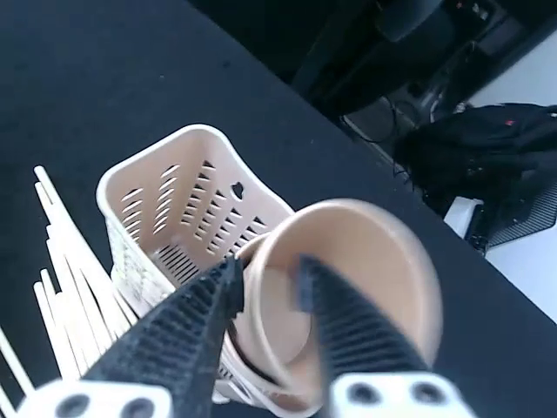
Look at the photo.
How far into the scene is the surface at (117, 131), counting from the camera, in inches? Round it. 15 inches
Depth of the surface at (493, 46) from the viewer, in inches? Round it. 58 inches
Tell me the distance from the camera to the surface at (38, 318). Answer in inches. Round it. 12 inches
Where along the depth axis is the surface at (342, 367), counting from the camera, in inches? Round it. 3 inches
